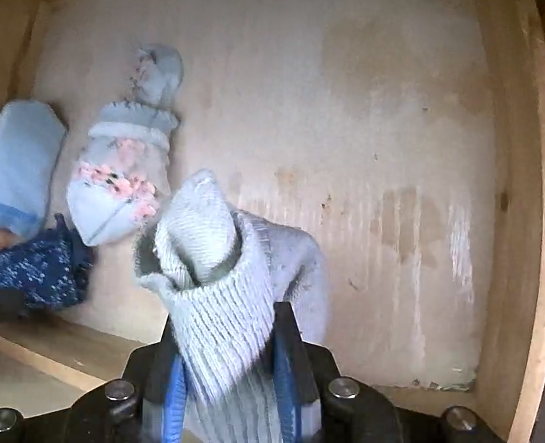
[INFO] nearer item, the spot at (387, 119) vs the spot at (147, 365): the spot at (147, 365)
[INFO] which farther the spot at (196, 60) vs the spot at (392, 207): the spot at (196, 60)
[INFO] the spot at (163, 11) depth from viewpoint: 27.0 centimetres
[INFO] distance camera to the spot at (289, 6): 24.0 centimetres
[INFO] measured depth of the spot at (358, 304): 21.5 centimetres
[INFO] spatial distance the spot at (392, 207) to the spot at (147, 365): 16.5 centimetres
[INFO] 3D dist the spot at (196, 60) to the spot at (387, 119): 13.8 centimetres
